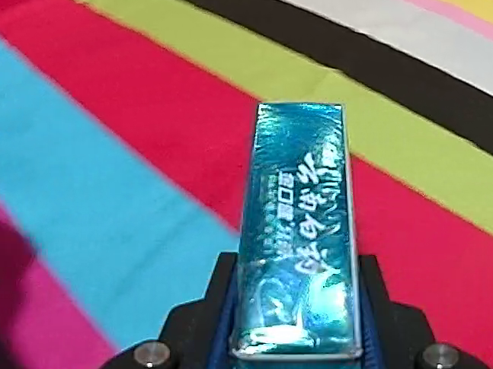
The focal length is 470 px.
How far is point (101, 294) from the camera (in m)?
0.159
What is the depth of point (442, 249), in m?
0.178
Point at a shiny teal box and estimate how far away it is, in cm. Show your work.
Pixel: (302, 227)
Opposite edges: (241, 232), (354, 232)
Apparent span = 354 - 241 = 113 px
Real span ≈ 2.6 cm
Distance = focal length × real span / apparent span = 470 × 2.6 / 113 = 10.8 cm
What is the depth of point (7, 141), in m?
0.210
